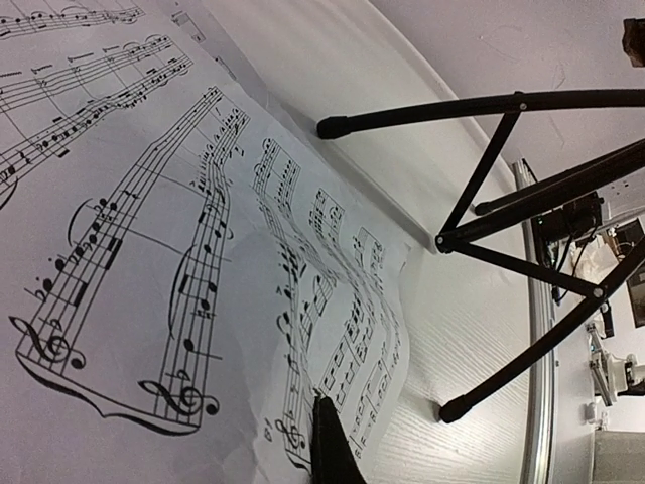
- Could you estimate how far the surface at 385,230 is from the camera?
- That's 288 millimetres.
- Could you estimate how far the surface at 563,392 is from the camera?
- That's 475 millimetres.
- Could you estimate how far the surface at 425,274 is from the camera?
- That's 306 millimetres.
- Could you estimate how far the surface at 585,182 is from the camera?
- That's 213 millimetres.
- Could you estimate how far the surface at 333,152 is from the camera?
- That's 282 millimetres.
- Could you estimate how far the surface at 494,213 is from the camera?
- That's 276 millimetres.
